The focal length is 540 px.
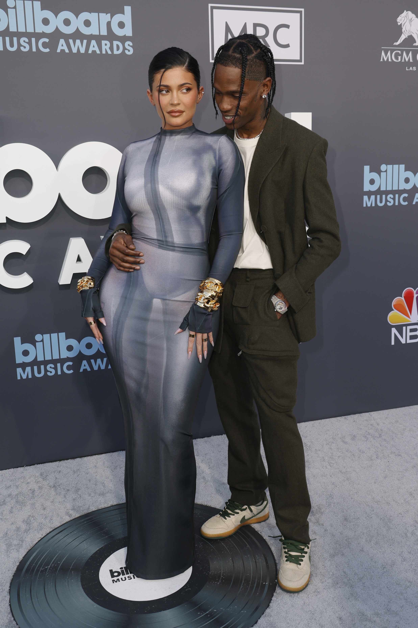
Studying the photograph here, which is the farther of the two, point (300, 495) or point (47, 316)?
point (47, 316)

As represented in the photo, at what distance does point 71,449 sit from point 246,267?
58.7 inches

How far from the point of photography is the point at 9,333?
2531 mm

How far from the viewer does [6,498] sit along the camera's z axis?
2.34 m

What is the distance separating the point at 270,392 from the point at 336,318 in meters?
1.36

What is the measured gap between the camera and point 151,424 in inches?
66.3

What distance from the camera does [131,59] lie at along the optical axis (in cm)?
246

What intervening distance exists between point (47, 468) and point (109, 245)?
1.38 metres

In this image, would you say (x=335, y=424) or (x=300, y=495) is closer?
(x=300, y=495)

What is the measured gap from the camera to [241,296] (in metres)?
1.77

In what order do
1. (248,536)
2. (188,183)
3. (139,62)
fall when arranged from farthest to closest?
1. (139,62)
2. (248,536)
3. (188,183)

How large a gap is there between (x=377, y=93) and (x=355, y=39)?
295 millimetres

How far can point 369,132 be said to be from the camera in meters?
2.87

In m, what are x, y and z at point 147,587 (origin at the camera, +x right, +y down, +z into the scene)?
(-0.20, 0.90, 1.78)

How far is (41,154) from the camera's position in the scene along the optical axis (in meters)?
2.40

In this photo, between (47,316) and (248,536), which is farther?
(47,316)

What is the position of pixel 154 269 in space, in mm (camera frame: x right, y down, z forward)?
(-168, -136, 1654)

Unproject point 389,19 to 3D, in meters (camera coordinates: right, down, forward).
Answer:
(0.94, -1.52, 2.78)

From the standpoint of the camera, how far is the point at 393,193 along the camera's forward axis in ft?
9.73

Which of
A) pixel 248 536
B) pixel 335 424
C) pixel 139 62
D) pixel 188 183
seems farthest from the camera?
pixel 335 424

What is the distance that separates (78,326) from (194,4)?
1.60 m

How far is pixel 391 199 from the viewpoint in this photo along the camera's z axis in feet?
9.73

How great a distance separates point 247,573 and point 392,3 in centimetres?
276
